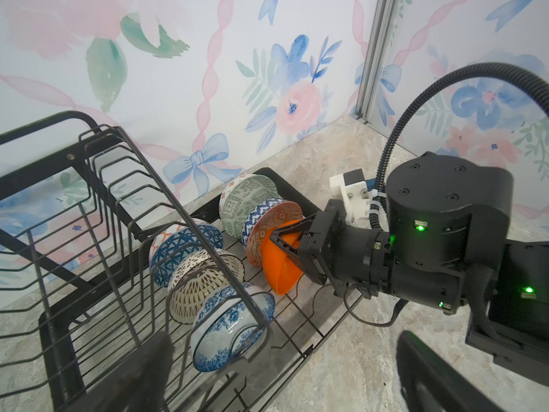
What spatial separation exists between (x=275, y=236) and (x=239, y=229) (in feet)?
0.325

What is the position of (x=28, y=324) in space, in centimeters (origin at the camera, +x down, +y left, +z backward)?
(18.2, 40.3, -39.1)

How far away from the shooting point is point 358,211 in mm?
283

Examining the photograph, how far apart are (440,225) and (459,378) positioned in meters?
0.090

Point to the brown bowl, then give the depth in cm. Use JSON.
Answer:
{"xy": [202, 285], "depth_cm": 37.8}

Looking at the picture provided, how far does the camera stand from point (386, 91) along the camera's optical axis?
0.634 metres

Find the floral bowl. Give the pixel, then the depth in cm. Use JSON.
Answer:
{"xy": [217, 342], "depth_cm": 32.4}

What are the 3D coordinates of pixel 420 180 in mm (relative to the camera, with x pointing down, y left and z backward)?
(-16, -99, -151)

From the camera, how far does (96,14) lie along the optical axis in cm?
30.0

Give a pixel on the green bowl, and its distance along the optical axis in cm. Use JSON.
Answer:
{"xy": [247, 197], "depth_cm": 38.3}

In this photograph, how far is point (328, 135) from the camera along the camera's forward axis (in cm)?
63.1

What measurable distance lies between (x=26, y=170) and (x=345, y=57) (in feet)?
2.021

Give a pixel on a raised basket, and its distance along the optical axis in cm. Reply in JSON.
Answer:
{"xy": [71, 157], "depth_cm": 25.0}

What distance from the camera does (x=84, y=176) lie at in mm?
269

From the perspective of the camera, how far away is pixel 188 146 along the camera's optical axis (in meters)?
0.466

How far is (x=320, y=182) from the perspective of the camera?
1.735 ft

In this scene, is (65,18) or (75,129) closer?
(65,18)

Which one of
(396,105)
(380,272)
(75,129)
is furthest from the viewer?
(396,105)

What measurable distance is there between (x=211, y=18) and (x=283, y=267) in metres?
0.371

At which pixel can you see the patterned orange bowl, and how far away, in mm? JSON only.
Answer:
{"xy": [263, 231], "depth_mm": 347}

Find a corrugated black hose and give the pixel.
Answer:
(531, 81)

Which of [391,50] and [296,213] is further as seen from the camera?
[391,50]

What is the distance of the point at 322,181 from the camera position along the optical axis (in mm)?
532
